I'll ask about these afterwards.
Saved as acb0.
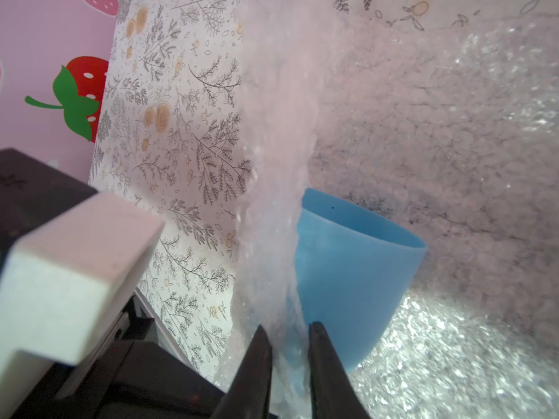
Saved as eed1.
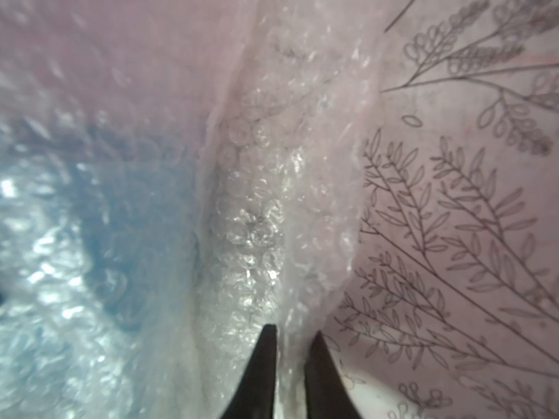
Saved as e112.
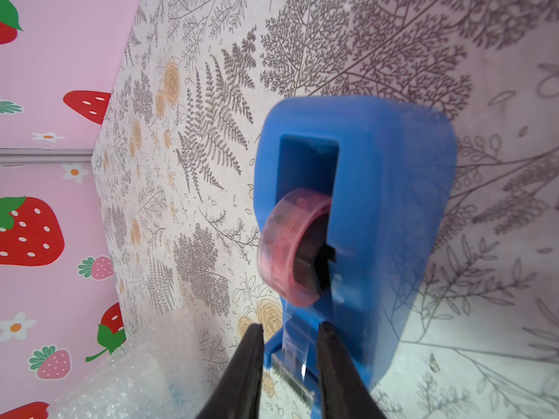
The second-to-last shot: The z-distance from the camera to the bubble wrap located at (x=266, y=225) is 9.6 cm.
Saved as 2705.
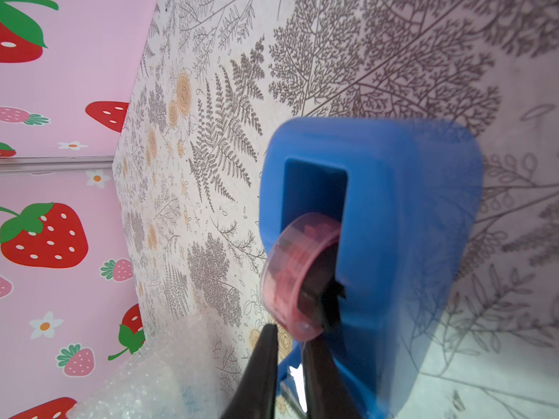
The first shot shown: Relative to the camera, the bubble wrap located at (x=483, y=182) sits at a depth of 12.5 cm.
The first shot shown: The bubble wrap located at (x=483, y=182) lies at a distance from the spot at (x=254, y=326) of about 13.8 cm.
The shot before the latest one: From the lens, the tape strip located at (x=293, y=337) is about 11.0 cm away.
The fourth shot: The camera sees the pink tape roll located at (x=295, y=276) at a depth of 6.5 cm.
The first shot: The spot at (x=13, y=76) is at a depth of 43.2 cm.
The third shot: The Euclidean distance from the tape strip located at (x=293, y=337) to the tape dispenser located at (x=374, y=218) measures 7.6 cm.
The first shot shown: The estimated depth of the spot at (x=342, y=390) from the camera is 6.3 cm.
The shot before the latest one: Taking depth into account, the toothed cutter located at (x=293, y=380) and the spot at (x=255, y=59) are 16.7 cm apart.
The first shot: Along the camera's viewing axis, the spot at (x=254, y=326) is 9.3 cm out.
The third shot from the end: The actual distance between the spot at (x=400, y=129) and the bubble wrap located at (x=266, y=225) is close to 5.7 cm.
